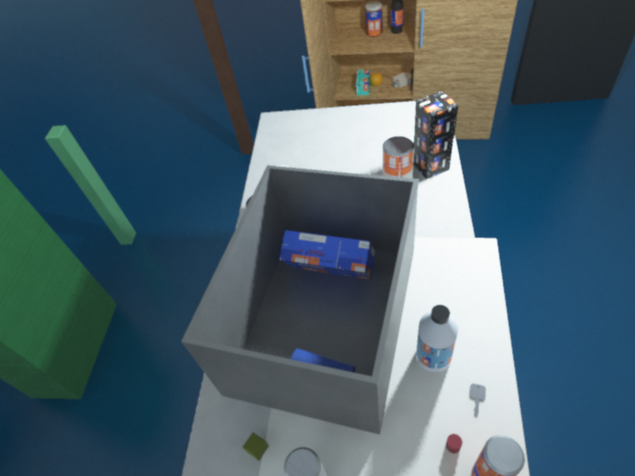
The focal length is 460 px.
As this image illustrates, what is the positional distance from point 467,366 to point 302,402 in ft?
1.019

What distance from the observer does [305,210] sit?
100.2cm

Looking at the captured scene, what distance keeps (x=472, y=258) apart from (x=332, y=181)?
350 millimetres

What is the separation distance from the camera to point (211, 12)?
7.043ft

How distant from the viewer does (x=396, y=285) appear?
717 millimetres

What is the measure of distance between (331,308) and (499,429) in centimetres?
37.3

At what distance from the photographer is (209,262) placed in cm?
228.6

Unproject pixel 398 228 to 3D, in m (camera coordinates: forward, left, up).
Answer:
(0.965, -0.168, 0.019)

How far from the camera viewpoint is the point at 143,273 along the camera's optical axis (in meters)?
2.296

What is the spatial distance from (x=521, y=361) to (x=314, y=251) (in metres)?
1.248

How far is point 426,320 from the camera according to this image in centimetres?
77.4

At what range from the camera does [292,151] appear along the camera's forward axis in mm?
1302

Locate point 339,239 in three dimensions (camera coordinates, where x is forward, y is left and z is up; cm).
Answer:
(91.7, -4.3, -0.4)

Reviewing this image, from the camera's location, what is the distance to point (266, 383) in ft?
2.439

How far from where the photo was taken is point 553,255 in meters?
2.073

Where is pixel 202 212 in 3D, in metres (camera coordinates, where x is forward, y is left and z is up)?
(2.518, 0.623, 0.138)

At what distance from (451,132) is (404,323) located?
46.6 centimetres
